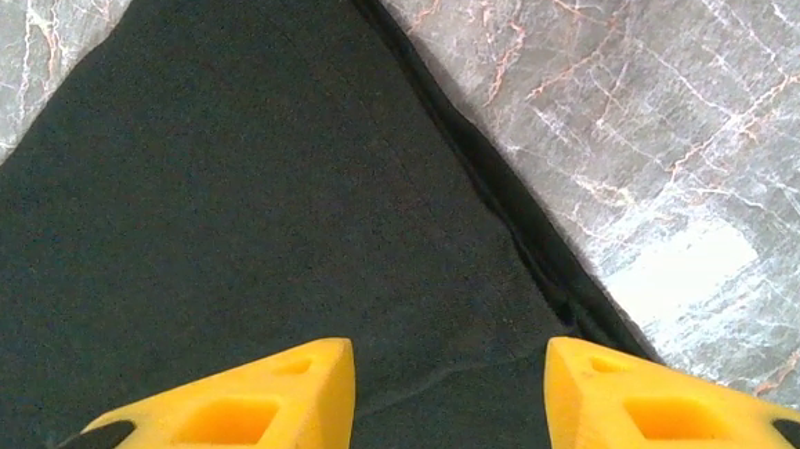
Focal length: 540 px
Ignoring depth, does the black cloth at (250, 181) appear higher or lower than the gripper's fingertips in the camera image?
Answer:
Higher.
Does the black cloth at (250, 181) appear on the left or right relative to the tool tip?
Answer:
Left.
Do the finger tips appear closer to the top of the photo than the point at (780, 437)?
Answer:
Yes.
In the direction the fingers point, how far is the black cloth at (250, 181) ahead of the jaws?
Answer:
8 centimeters.
